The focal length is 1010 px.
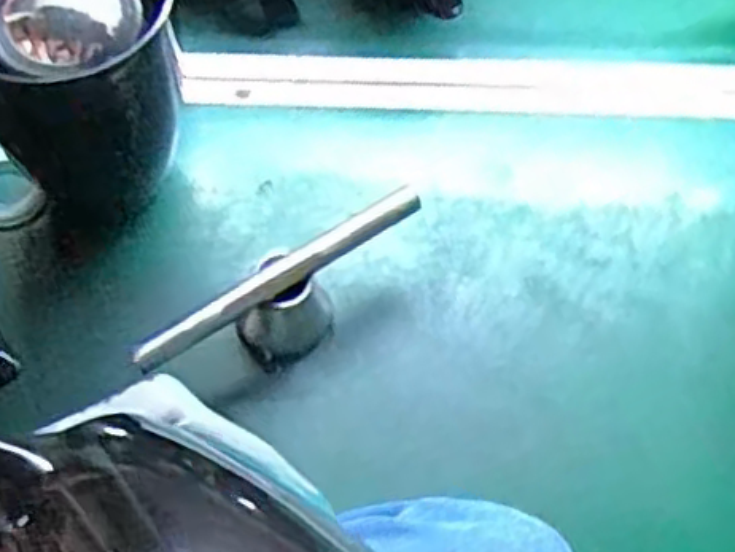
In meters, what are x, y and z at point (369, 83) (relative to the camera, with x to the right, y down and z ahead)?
(0.001, -0.141, 0.742)

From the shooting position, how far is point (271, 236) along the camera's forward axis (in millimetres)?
686

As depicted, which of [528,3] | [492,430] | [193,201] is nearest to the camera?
[492,430]

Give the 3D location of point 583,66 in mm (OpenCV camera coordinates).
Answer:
(159, -156, 765)

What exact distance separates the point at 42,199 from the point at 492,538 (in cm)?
38.6

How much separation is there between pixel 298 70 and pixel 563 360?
0.281 m

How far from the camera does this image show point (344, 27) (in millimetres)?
769

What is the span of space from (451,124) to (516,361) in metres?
0.190

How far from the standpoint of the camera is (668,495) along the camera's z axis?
2.039 ft

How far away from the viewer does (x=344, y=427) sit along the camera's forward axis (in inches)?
24.70

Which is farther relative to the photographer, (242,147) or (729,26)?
(729,26)

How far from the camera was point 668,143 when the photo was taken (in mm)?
735

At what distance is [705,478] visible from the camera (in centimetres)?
62.9

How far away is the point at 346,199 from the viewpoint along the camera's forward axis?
69.6cm

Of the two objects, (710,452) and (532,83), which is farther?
(532,83)

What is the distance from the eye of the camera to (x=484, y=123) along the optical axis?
29.18 inches

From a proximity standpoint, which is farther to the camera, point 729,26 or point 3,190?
point 729,26

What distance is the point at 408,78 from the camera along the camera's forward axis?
0.748 m

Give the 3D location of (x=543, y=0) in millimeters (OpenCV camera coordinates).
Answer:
(133, -210, 786)

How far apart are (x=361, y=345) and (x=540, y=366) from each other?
0.113 m

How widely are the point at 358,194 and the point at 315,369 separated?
0.130 meters

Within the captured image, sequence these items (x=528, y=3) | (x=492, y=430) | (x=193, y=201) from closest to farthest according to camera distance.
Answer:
(x=492, y=430), (x=193, y=201), (x=528, y=3)

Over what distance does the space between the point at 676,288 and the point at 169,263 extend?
339mm
